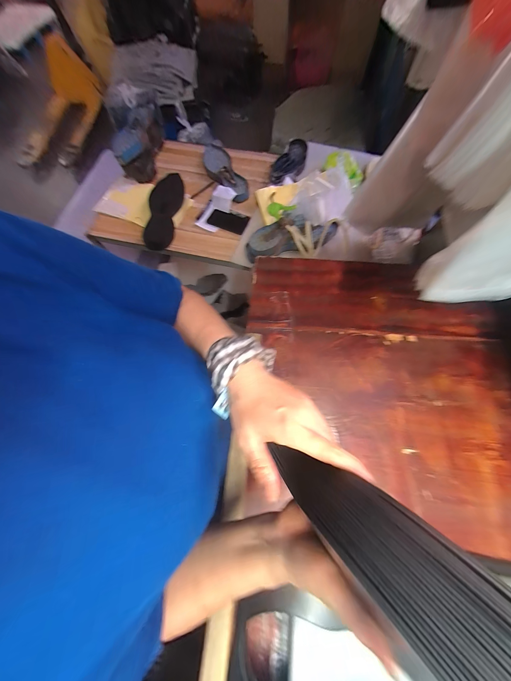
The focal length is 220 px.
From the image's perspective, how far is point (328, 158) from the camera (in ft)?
2.871

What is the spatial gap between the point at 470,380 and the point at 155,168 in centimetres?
127.1

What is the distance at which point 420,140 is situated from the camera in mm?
366

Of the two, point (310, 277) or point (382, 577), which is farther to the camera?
point (310, 277)

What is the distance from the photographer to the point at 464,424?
40.0 centimetres

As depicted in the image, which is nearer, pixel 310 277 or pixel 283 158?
pixel 310 277

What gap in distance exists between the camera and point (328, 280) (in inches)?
20.16

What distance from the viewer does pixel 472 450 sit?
1.264 feet

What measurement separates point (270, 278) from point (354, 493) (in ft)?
1.466

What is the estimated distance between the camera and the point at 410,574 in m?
0.124

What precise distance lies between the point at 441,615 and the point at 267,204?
94.9 centimetres

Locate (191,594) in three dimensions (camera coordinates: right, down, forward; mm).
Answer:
(-71, 280, 241)

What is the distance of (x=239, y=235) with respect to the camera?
82.5 cm

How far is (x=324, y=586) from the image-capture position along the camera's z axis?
182 millimetres

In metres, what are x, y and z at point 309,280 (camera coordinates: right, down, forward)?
(0.129, -0.143, 0.517)

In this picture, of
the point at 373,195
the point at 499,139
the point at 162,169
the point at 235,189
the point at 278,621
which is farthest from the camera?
the point at 162,169

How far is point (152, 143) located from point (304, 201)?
0.772 meters

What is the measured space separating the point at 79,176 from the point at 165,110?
945mm

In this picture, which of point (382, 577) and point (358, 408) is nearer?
point (382, 577)

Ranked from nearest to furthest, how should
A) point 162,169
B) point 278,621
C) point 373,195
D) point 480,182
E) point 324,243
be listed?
1. point 480,182
2. point 278,621
3. point 373,195
4. point 324,243
5. point 162,169

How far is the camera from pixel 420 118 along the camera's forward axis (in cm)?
33.9

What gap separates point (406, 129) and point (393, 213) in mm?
167

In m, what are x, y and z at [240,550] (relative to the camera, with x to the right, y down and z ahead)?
(-0.017, 0.237, 0.246)
